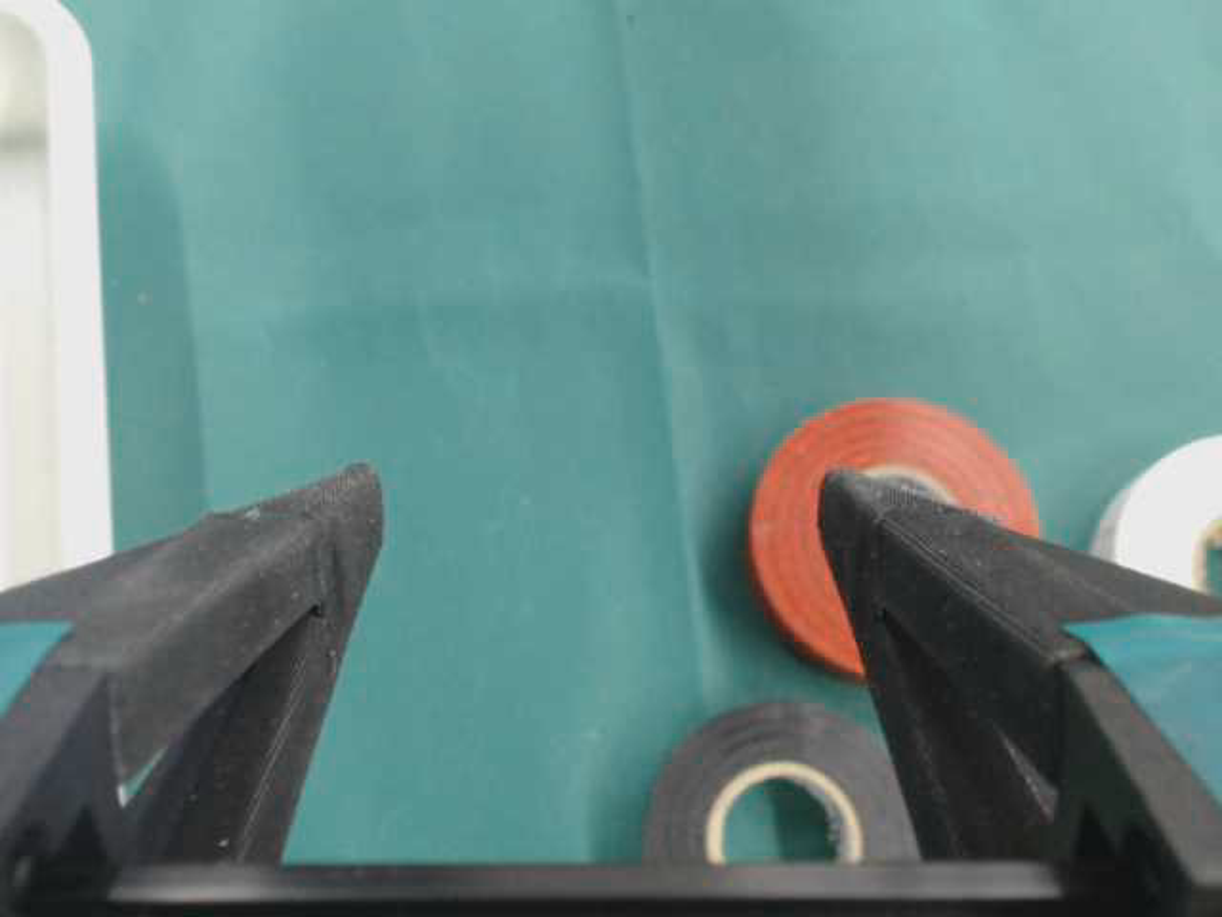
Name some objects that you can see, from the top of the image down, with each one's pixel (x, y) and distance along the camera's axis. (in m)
1. red tape roll: [930, 447], 0.319 m
2. white plastic tray: [54, 447], 0.332 m
3. white tape roll: [1165, 524], 0.315 m
4. black tape roll: [808, 746], 0.295 m

